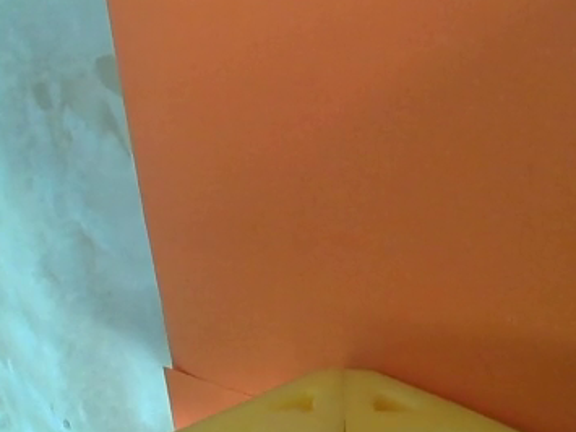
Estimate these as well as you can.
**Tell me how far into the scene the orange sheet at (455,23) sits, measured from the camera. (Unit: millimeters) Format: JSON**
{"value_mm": 70}

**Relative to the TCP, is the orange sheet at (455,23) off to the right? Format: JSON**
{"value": true}

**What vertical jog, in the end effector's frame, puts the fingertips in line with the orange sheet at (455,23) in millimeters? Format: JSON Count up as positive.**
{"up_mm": 56}

